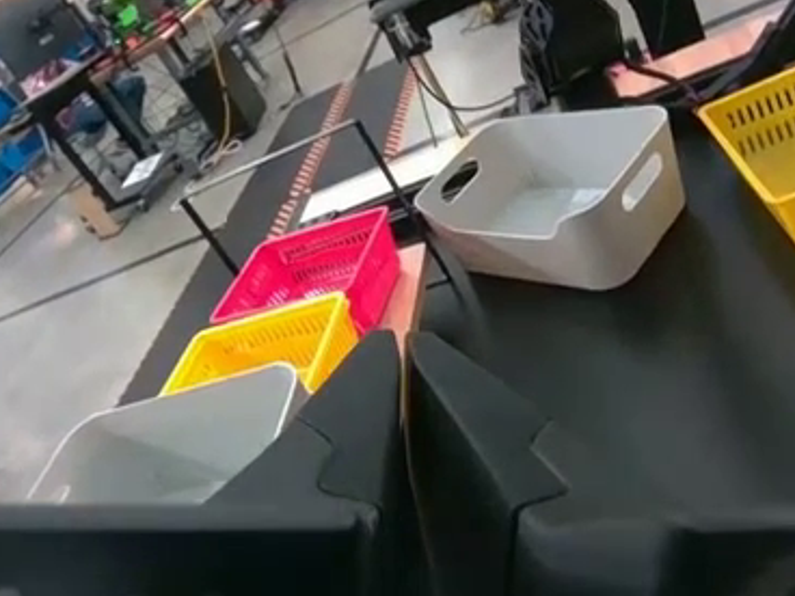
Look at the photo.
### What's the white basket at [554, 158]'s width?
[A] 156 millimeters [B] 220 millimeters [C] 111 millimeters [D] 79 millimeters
[B] 220 millimeters

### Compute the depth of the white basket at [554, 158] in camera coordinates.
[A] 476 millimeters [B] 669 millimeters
[B] 669 millimeters

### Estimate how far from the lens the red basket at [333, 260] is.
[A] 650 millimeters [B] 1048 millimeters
[A] 650 millimeters

